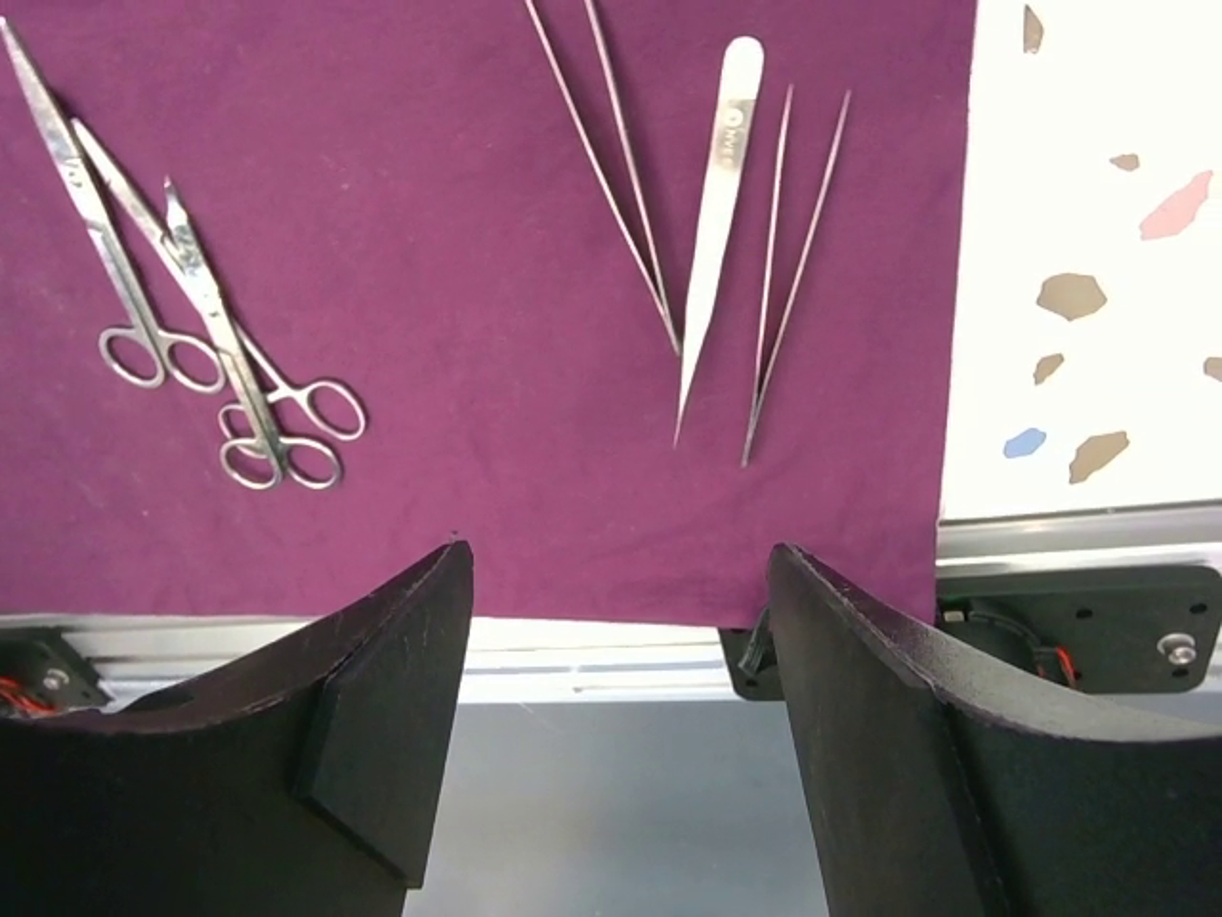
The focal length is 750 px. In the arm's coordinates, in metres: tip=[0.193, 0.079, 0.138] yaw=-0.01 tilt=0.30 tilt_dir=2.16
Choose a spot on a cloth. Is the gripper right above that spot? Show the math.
Cloth: at (375, 161)
Going straight down, the gripper lands at: (686, 304)
Gap right in the image: about -0.102 m
Gap up in the image: about 0.040 m
Image right, in the arm's axes = (cos(yaw), sin(yaw)) = (cos(-0.01), sin(-0.01)) = (1.000, -0.010)
Image up, in the arm's axes = (-sin(yaw), cos(yaw)) = (0.010, 1.000)
Move = gap right * image right + gap up * image up = -0.102 * (1.000, -0.010) + 0.040 * (0.010, 1.000) = (-0.102, 0.041) m
Target = tip + move = (0.193, 0.079) + (-0.102, 0.041) = (0.091, 0.120) m
Distance to move = sqrt((-0.102)^2 + 0.041^2) = 0.110 m
Lined up (within 0.02 m)? 0.110 >= 0.02, so no
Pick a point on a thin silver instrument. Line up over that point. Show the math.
Thin silver instrument: at (833, 153)
Going straight down, the gripper lands at: (686, 304)
Gap right in the image: about 0.040 m
Gap up in the image: about 0.048 m
Image right, in the arm's axes = (cos(yaw), sin(yaw)) = (cos(-0.01), sin(-0.01)) = (1.000, -0.010)
Image up, in the arm's axes = (-sin(yaw), cos(yaw)) = (0.010, 1.000)
Move = gap right * image right + gap up * image up = 0.040 * (1.000, -0.010) + 0.048 * (0.010, 1.000) = (0.040, 0.048) m
Target = tip + move = (0.193, 0.079) + (0.040, 0.048) = (0.233, 0.127) m
Distance to move = sqrt(0.040^2 + 0.048^2) = 0.062 m
Lined up to begin with (within 0.02 m)? 0.062 >= 0.02, so no
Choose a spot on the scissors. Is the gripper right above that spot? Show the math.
Scissors: at (146, 333)
Going straight down, the gripper lands at: (686, 304)
Gap right in the image: about -0.215 m
Gap up in the image: about -0.029 m
Image right, in the arm's axes = (cos(yaw), sin(yaw)) = (cos(-0.01), sin(-0.01)) = (1.000, -0.010)
Image up, in the arm's axes = (-sin(yaw), cos(yaw)) = (0.010, 1.000)
Move = gap right * image right + gap up * image up = -0.215 * (1.000, -0.010) + (-0.029) * (0.010, 1.000) = (-0.215, -0.027) m
Target = tip + move = (0.193, 0.079) + (-0.215, -0.027) = (-0.022, 0.052) m
Distance to move = sqrt((-0.215)^2 + (-0.027)^2) = 0.217 m
Lined up (within 0.02 m)? 0.217 >= 0.02, so no
